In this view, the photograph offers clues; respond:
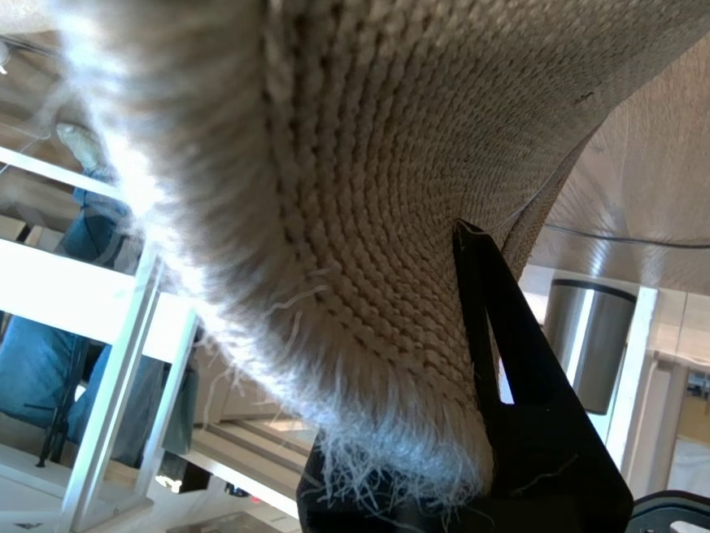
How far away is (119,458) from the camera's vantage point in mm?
1209

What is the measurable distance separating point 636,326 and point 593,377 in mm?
200

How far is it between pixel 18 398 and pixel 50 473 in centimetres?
21.9

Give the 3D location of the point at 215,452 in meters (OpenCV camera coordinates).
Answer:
(-0.493, 0.660, 1.913)

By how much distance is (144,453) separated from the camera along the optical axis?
3.882 feet

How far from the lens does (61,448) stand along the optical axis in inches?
48.48

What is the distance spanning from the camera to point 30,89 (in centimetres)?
107.7

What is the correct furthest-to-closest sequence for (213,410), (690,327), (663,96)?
(213,410) > (690,327) > (663,96)

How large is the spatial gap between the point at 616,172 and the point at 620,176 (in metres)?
0.018

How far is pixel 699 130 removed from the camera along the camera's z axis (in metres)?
0.502

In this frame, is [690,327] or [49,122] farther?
[690,327]

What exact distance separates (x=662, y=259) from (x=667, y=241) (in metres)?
0.136

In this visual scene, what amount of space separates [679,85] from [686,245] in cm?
50.1

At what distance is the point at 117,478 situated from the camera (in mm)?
1189

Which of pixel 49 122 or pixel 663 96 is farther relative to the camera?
pixel 49 122

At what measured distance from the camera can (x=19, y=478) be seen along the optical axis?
3.654 ft

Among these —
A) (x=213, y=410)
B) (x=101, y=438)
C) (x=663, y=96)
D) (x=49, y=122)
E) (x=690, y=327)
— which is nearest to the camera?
(x=663, y=96)

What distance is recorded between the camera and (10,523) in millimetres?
950

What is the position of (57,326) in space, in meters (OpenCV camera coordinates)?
(-0.637, 0.129, 1.176)

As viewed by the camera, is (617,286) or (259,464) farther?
(259,464)

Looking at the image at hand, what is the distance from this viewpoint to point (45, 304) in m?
1.162

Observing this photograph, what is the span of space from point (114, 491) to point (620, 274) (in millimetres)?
1207

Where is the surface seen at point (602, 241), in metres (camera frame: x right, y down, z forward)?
(0.468, -0.048, 0.968)
